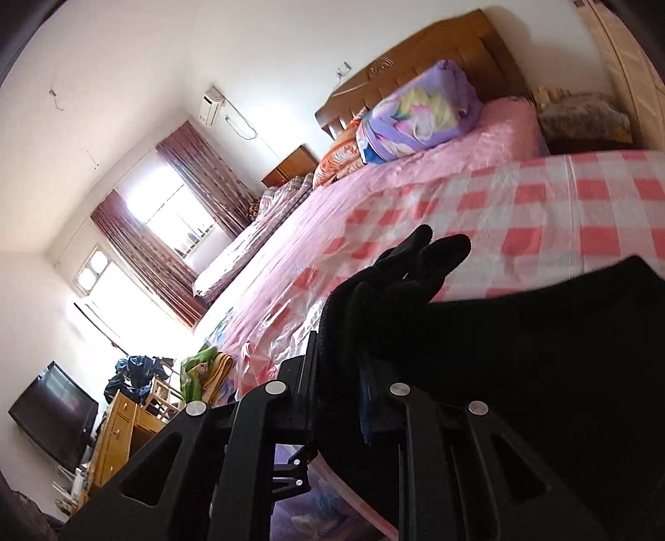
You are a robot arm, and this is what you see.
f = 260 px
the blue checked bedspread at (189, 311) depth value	Blue checked bedspread not found
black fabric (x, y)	(499, 354)
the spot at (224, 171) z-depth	3.8 metres
